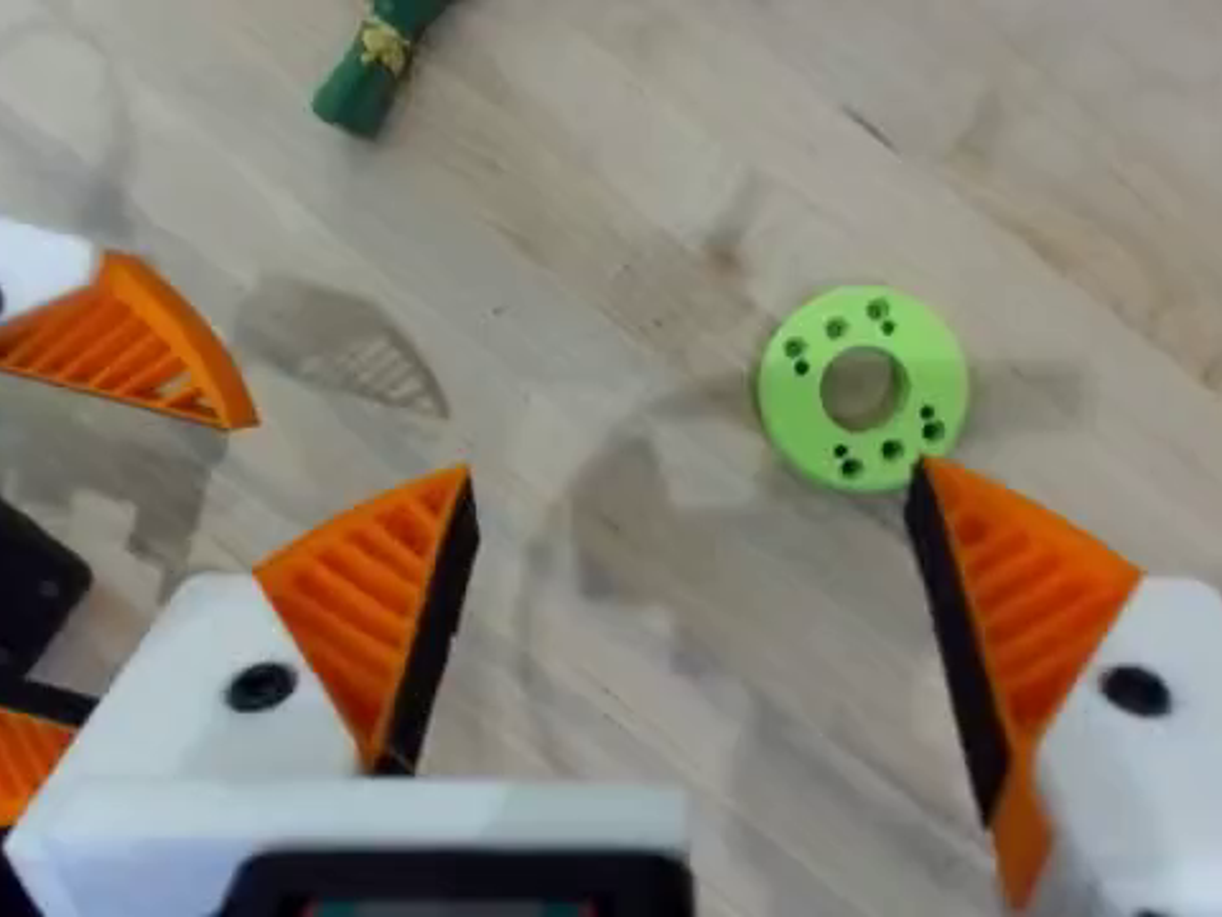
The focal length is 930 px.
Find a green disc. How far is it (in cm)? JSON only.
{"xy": [861, 385], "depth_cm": 41.6}
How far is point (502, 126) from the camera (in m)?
0.419
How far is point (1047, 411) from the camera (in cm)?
41.5
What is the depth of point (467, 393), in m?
0.427
